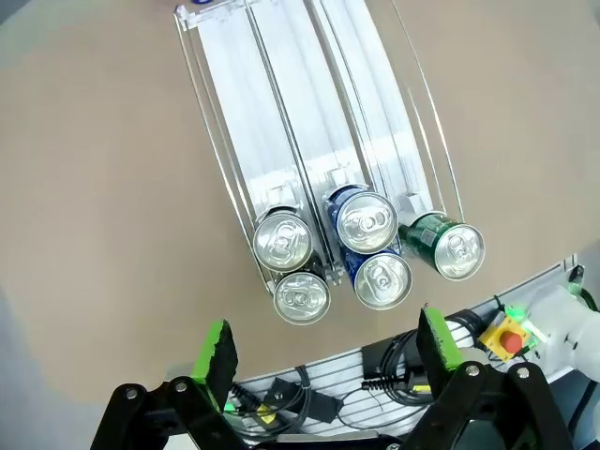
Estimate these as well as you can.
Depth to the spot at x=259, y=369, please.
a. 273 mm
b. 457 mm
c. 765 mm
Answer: b
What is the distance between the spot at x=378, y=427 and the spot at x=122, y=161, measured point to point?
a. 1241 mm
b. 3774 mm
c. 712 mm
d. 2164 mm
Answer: c
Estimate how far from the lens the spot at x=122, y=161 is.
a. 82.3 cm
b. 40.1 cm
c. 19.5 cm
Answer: b
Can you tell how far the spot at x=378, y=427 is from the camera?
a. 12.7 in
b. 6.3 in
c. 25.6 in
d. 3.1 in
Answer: c
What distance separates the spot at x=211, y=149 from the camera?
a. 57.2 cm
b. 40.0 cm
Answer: b
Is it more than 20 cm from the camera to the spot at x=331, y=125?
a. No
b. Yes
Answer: b
